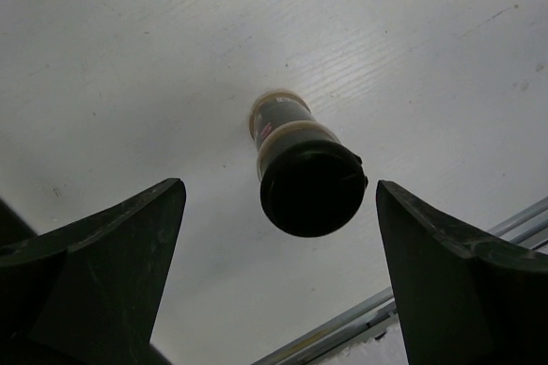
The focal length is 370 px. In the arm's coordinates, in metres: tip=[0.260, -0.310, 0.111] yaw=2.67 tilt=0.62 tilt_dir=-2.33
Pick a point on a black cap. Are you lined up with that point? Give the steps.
Black cap: at (314, 184)
Going straight down, the gripper lands at: (278, 188)
Error right in the image ≈ 0.012 m
Error up in the image ≈ 0.006 m
Image right, in the arm's axes = (cos(yaw), sin(yaw)) = (cos(2.67), sin(2.67)) = (-0.891, 0.454)
Image up, in the arm's axes = (-sin(yaw), cos(yaw)) = (-0.454, -0.891)
Move = error right × image right + error up × image up = 0.012 × (-0.891, 0.454) + 0.006 × (-0.454, -0.891) = (-0.013, 0.000) m
Goal = tip + move = (0.260, -0.310) + (-0.013, 0.000) = (0.247, -0.310) m
Length of the move = √((-0.013)² + 0.000²) = 0.013 m
Lined up (within 0.02 m)? 0.013 < 0.02, so yes
